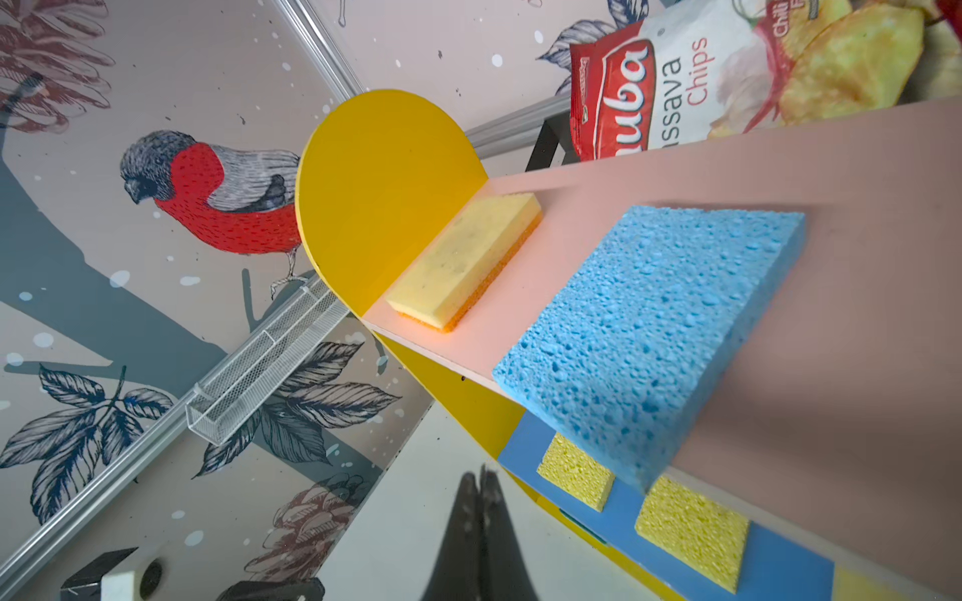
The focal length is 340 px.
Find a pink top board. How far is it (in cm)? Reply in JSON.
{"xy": [826, 434], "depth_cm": 9.7}
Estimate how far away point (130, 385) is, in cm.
49.8
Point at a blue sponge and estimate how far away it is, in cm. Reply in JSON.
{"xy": [616, 366], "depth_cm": 13.0}
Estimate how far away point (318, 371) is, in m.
0.674
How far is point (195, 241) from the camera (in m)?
0.532
